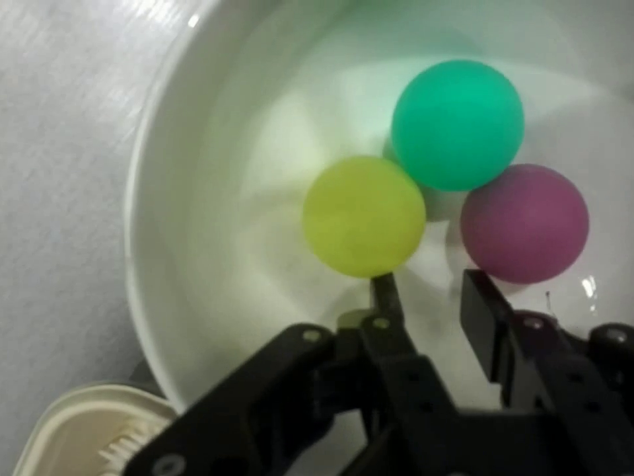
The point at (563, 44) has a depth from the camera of 16.3 centimeters.
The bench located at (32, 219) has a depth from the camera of 19.4 centimeters.
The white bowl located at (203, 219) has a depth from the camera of 14.8 centimeters.
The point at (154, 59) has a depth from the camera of 17.7 centimeters.
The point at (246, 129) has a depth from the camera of 14.9 centimeters.
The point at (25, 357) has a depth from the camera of 21.3 centimeters.
